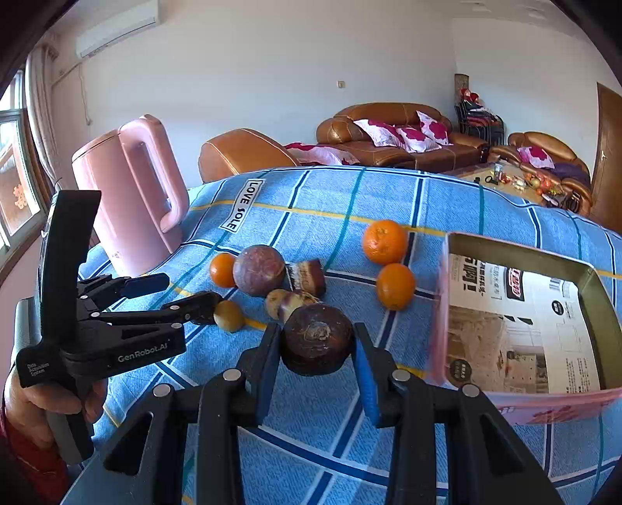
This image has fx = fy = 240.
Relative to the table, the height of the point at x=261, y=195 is 0.05m.
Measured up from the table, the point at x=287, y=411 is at 0.00m.
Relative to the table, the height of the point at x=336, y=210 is 0.03m.
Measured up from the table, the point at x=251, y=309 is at 0.00m.
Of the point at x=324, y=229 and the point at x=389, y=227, the point at x=324, y=229 is lower.
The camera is 0.16m above the table.
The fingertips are 0.05m off the table.
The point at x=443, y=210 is 0.04m above the table.
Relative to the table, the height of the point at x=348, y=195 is 0.05m.
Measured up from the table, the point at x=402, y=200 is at 0.04m.
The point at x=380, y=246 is 0.03m above the table.
